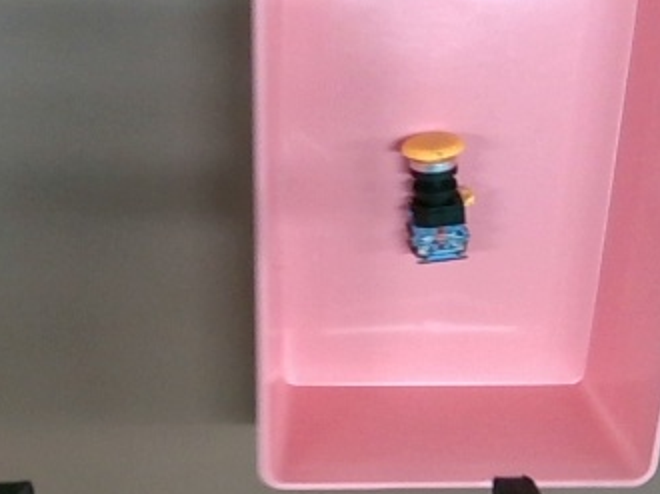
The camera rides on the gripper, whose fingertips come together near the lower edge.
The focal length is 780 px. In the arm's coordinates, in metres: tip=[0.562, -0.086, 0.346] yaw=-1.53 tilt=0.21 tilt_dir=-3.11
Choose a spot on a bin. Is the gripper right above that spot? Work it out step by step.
Bin: pixel (453, 461)
Where the gripper would land: (294, 129)
Offset right in the picture ≈ 0.097 m
Offset up in the picture ≈ -0.197 m
Picture right, in the arm's axes = (cos(yaw), sin(yaw)) = (cos(-1.53), sin(-1.53)) = (0.041, -0.999)
Picture up, in the arm's axes = (-sin(yaw), cos(yaw)) = (0.999, 0.041)
Move = offset right · picture right + offset up · picture up = 0.097 · (0.041, -0.999) + (-0.197) · (0.999, 0.041) = (-0.193, -0.105) m
New position = tip + move = (0.562, -0.086) + (-0.193, -0.105) = (0.369, -0.191) m
Length of the move = √((-0.193)² + (-0.105)²) = 0.220 m
Lined up (within 0.02 m)? 0.220 ≥ 0.02, so no
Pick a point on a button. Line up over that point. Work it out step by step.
Button: pixel (433, 201)
Where the gripper would land: (294, 129)
Offset right in the picture ≈ 0.087 m
Offset up in the picture ≈ -0.043 m
Picture right, in the arm's axes = (cos(yaw), sin(yaw)) = (cos(-1.53), sin(-1.53)) = (0.041, -0.999)
Picture up, in the arm's axes = (-sin(yaw), cos(yaw)) = (0.999, 0.041)
Move = offset right · picture right + offset up · picture up = 0.087 · (0.041, -0.999) + (-0.043) · (0.999, 0.041) = (-0.039, -0.089) m
New position = tip + move = (0.562, -0.086) + (-0.039, -0.089) = (0.523, -0.175) m
Length of the move = √((-0.039)² + (-0.089)²) = 0.097 m
Lined up before the move (within 0.02 m)? 0.097 ≥ 0.02, so no
